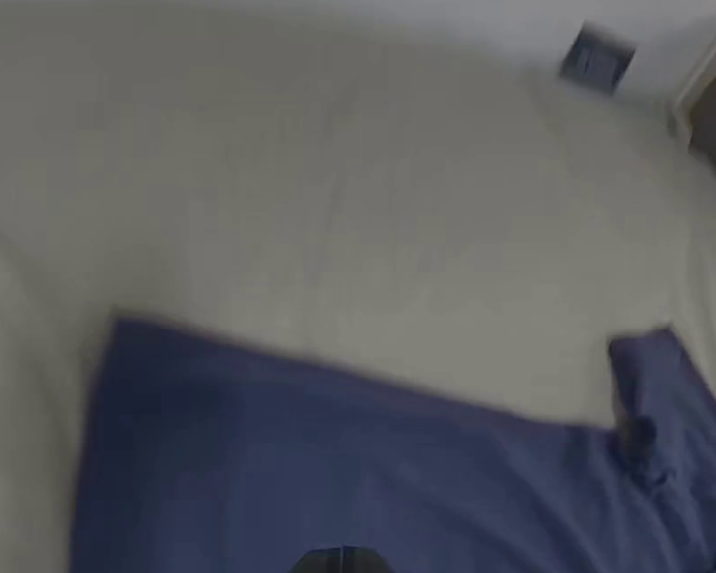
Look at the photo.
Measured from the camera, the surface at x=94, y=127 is 42.1 cm away.
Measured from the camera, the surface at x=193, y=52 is 56.2 cm away.
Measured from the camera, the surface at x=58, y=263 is 31.9 cm away.
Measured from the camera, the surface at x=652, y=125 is 98.1 cm away.
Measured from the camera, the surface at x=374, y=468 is 31.1 cm away.
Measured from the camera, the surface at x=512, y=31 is 93.1 cm away.
